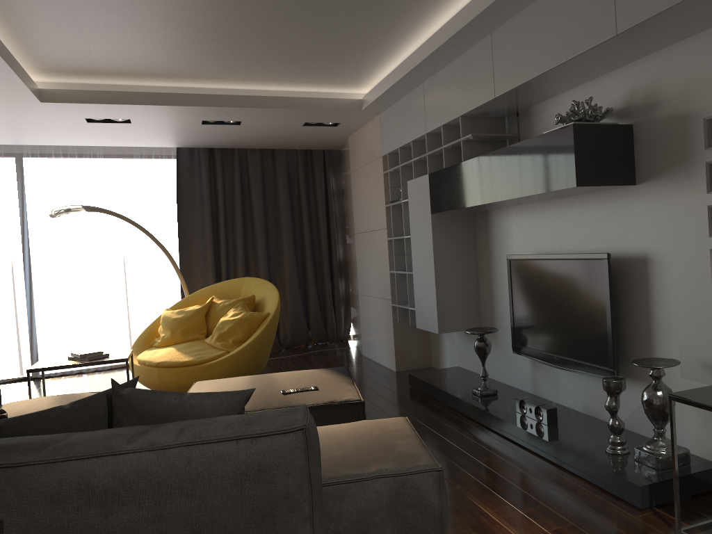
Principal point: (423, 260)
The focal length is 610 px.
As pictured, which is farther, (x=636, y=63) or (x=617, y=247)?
(x=617, y=247)

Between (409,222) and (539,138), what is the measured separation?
2.13m

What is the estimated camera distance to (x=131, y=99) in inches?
196

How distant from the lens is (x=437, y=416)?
4327mm

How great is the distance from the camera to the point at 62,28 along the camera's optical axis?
3784mm

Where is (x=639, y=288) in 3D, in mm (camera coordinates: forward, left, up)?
(3264, -1153, -146)

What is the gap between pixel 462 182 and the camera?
4.31 m

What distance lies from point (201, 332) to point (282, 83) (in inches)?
93.9

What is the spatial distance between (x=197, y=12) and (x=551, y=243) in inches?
103

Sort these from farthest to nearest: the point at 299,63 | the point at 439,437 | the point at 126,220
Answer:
1. the point at 126,220
2. the point at 299,63
3. the point at 439,437

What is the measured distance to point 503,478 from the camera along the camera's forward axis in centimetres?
311

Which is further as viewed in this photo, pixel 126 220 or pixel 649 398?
pixel 126 220

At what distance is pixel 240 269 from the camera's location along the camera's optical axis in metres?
7.41

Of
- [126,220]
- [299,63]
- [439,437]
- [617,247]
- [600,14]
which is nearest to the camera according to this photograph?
[600,14]

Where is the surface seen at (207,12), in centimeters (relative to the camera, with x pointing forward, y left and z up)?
(367, 129, 149)

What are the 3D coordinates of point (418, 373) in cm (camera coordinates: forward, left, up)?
(528, 4, -97)

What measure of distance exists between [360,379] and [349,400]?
2.38 m

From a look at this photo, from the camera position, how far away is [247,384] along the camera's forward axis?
3664 millimetres

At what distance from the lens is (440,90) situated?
4543 millimetres

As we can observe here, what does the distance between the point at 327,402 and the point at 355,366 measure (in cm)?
303

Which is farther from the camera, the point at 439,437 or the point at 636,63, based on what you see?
the point at 439,437

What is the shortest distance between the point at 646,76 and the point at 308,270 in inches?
215

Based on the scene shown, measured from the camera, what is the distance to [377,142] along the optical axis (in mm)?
5997
